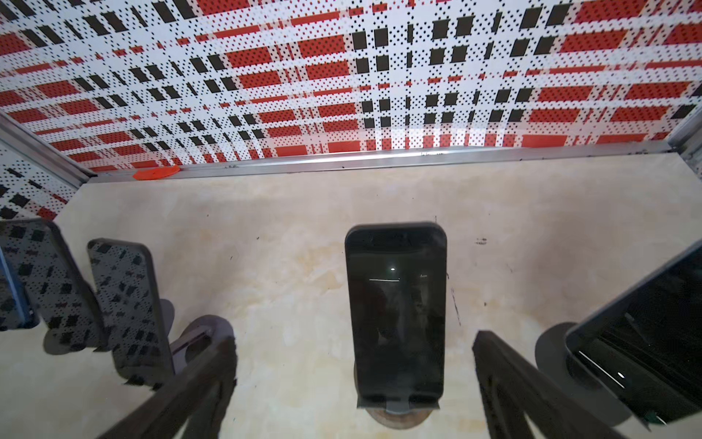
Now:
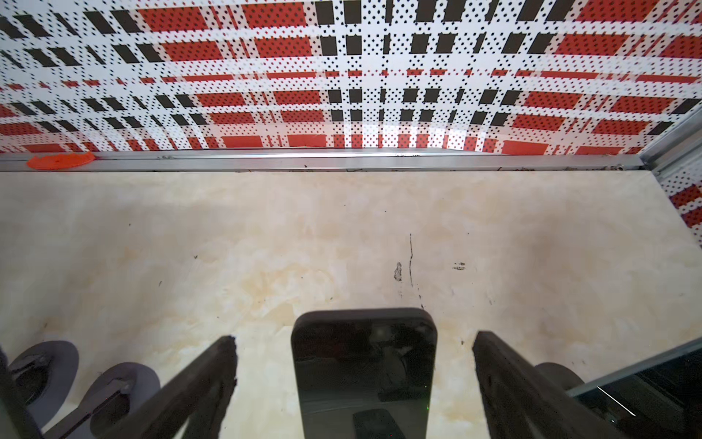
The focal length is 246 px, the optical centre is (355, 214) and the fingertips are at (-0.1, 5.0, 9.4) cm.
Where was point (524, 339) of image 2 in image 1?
[545, 302]
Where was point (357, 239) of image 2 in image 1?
[388, 221]
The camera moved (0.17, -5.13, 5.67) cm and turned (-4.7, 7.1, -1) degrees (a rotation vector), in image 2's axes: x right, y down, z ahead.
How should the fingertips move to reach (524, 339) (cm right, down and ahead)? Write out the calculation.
In image 1: (545, 302)
Lens distortion: small
Without the rotation = (545, 302) rotated by (4.7, -7.1, 1) degrees = (495, 277)
Shift in y = 277 - 339 = -62 px
Pixels from centre = 277 - 214 = 63 px
Depth = (focal length * move down - pixels from centre * move ahead) / shift = (246 * (-5.13) - 63 * 5.67) / (-62) = (-1261.98 - 357.21) / (-62) = -1619.19 / (-62) = 26.1 cm
Right of the camera ≈ 18.0 cm
Down from the camera ≈ 12.5 cm
From the fingertips = (right, down, depth) - fingertips = (18.0, 12.5, 26.1) - (-0.1, 5.0, 9.4) = (18.1, 7.5, 16.7) cm
Would closing now pinch that exact spot? no
